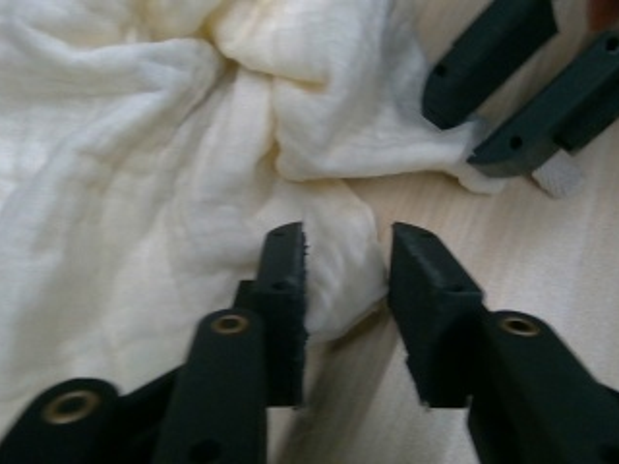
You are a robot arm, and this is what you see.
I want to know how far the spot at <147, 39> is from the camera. The depth of the spot at <147, 39> is 12.6 cm.
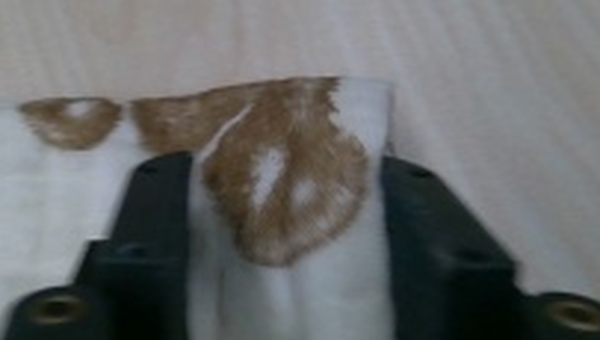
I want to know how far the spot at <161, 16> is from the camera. The depth of the spot at <161, 16> is 13.4 cm.
